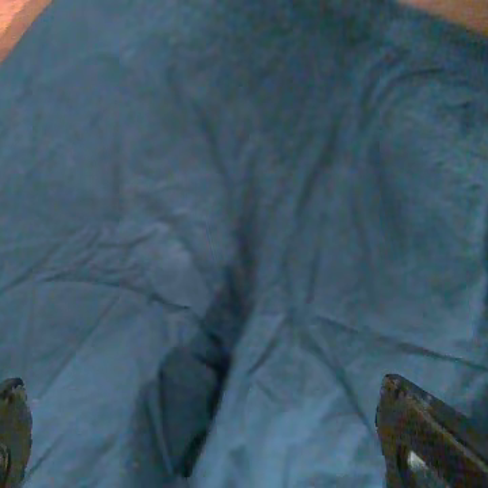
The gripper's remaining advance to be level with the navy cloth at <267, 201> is 235 millimetres.
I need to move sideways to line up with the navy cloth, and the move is 45 millimetres to the right.
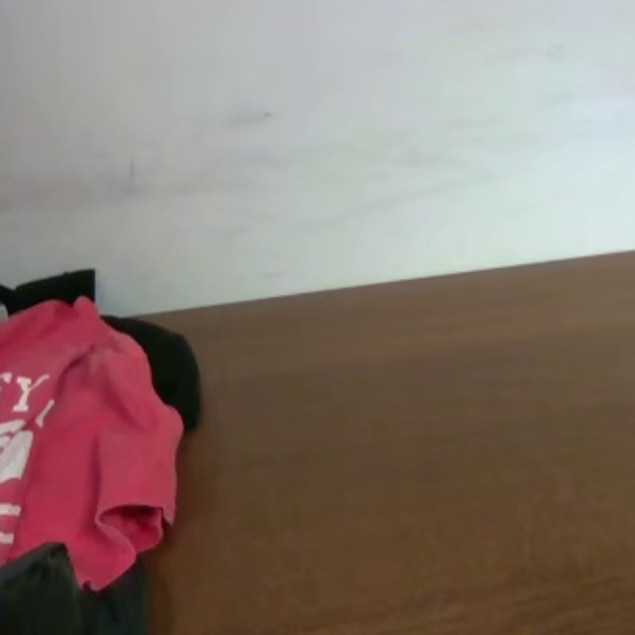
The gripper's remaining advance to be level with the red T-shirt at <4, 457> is 220 millimetres.
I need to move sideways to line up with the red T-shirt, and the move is 216 millimetres to the left.
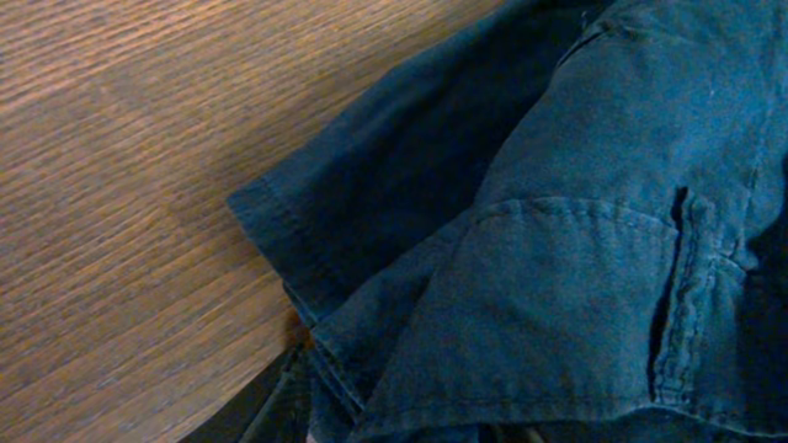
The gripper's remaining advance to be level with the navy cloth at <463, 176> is 61 millimetres.
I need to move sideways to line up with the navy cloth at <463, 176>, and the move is 25 millimetres to the right.
